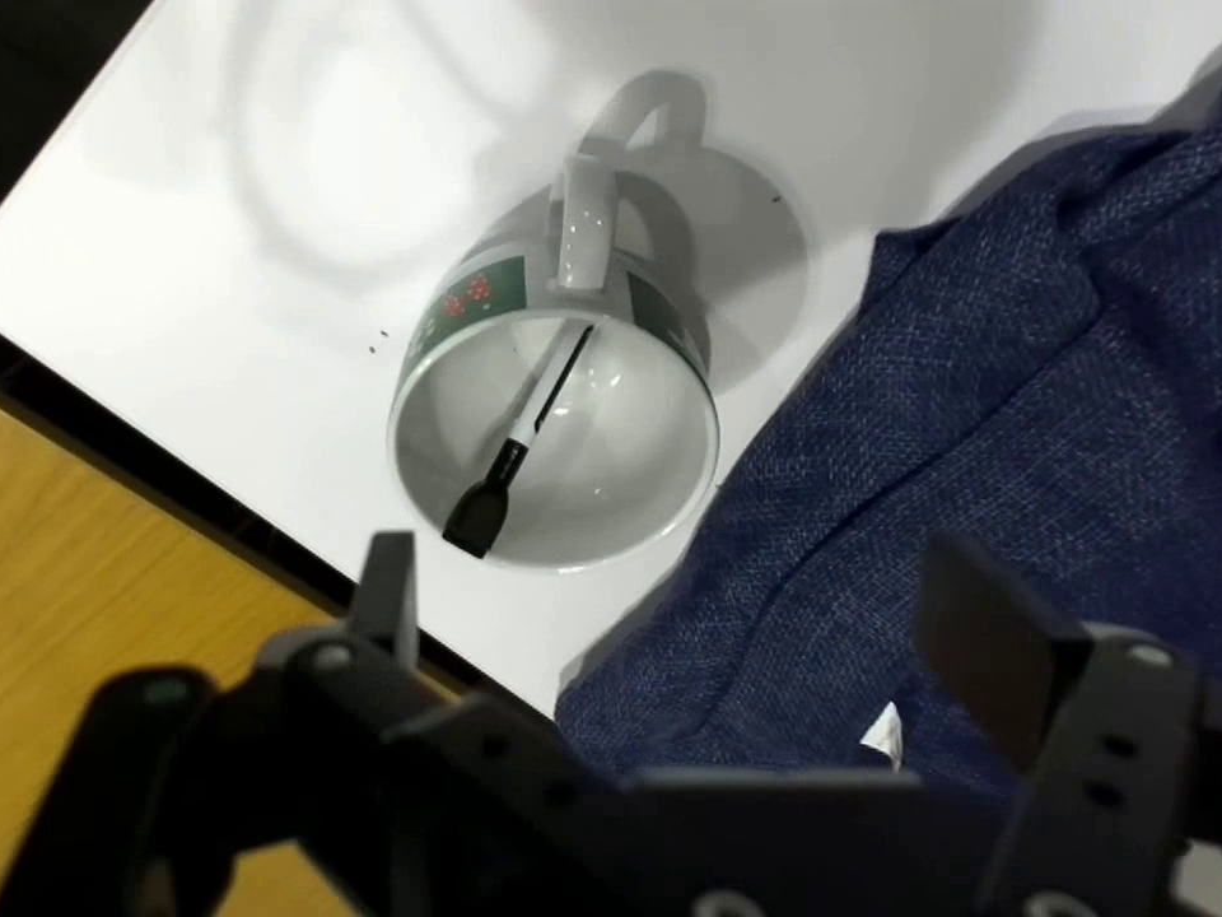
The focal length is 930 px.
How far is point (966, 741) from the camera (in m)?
0.441
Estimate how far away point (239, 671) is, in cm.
53.6
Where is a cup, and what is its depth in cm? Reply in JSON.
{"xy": [614, 479], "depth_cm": 38.3}
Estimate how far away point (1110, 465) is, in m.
0.377
